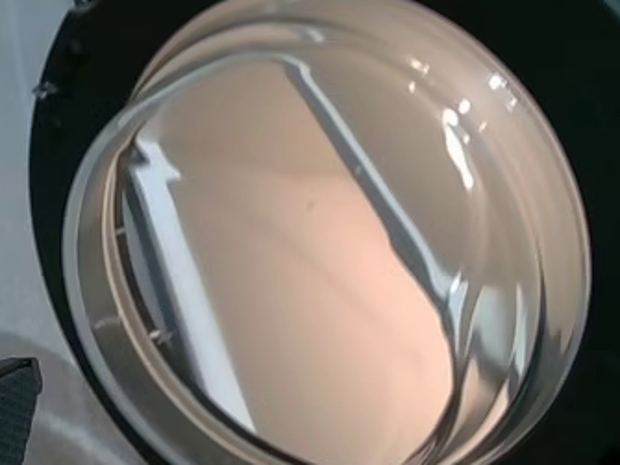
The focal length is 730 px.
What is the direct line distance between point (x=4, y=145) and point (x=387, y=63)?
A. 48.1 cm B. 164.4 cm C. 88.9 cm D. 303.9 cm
C.
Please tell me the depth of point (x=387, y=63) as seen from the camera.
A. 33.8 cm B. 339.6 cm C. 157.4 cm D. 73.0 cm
A.
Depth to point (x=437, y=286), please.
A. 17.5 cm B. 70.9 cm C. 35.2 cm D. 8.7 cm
C.
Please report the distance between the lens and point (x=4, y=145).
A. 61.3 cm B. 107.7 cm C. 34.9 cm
B.
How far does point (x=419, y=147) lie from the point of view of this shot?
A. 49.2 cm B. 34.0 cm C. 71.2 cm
B.
